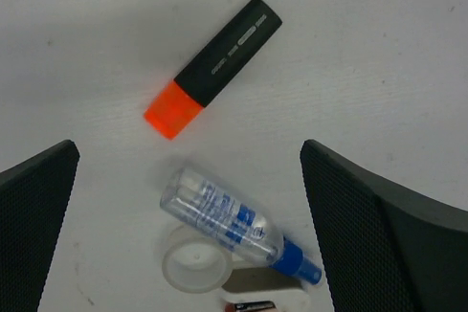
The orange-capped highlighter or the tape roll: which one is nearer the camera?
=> the orange-capped highlighter
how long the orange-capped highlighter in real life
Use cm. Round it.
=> approximately 10 cm
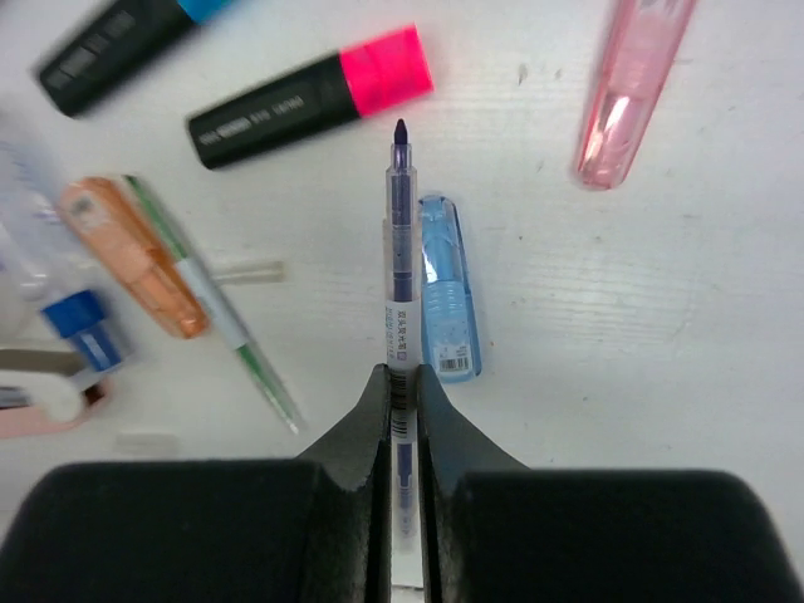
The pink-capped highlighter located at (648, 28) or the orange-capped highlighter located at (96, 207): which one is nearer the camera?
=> the pink-capped highlighter
